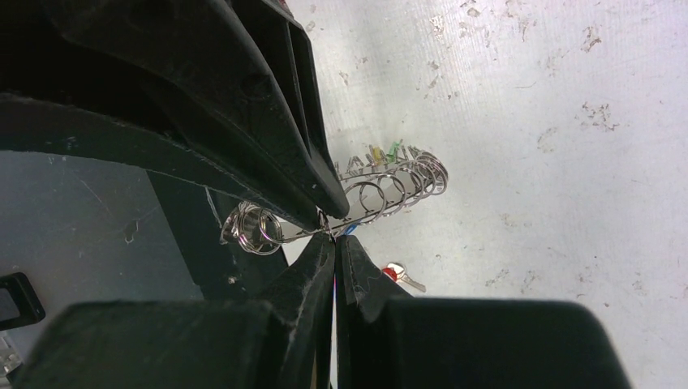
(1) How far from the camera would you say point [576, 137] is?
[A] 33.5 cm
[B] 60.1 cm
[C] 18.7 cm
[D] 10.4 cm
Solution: A
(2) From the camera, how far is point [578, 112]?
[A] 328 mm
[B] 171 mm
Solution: A
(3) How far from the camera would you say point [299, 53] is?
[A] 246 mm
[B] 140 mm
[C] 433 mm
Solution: B
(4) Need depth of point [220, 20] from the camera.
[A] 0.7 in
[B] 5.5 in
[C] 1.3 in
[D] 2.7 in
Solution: D
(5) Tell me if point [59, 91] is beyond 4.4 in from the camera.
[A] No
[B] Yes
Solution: A
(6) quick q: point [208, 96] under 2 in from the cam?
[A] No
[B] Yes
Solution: A
